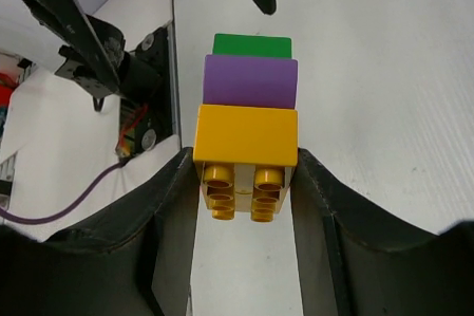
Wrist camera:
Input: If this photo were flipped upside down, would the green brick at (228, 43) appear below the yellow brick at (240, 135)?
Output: Yes.
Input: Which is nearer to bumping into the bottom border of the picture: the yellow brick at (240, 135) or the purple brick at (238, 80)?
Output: The yellow brick.
